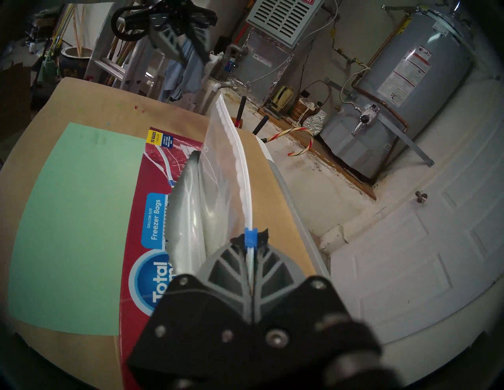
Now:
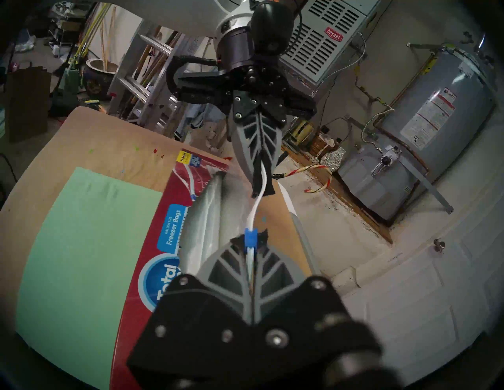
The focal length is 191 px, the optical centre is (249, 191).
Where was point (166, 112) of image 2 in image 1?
[143, 89]
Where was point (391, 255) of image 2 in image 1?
[375, 210]
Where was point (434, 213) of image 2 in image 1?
[415, 168]
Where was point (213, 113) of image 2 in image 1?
[190, 83]
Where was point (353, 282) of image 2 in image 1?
[341, 238]
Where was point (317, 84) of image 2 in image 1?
[292, 47]
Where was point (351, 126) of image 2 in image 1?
[331, 89]
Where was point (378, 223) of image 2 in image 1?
[361, 181]
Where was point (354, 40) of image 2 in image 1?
[326, 3]
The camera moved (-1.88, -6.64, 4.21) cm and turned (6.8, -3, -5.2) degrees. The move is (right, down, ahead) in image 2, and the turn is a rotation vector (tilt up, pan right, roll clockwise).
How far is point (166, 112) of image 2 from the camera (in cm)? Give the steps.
Match in image 1: (143, 89)
Lens distortion: too large to triangulate
Estimated depth: about 121.8 cm
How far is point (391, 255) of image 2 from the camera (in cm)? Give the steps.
Match in image 1: (375, 210)
Lens distortion: too large to triangulate
Estimated depth: about 123.2 cm
